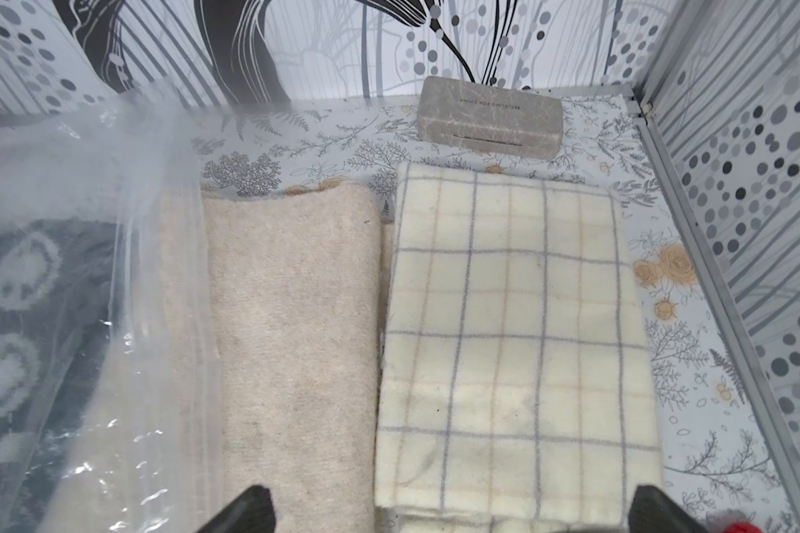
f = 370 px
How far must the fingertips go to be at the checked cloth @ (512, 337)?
about 0.199 metres
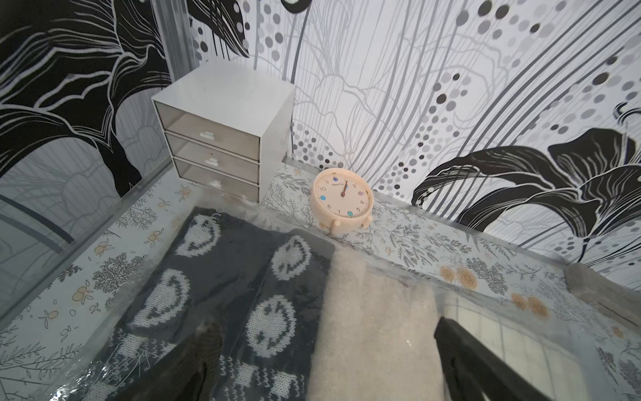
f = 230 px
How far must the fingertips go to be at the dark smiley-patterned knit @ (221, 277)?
about 0.287 metres
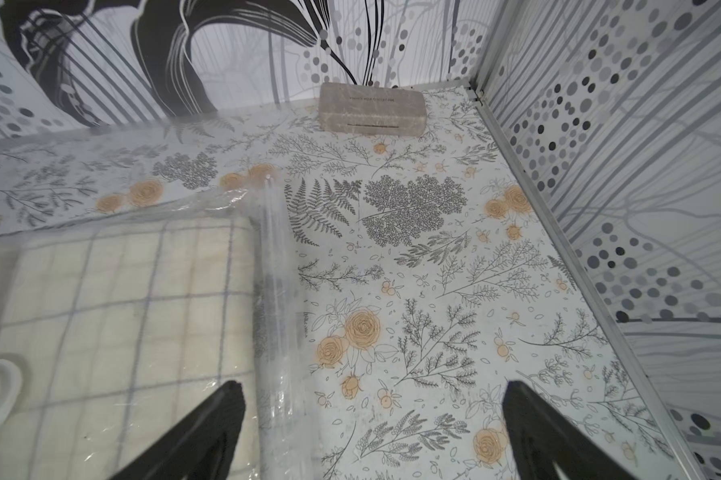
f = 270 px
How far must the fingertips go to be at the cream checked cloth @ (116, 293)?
about 0.279 metres
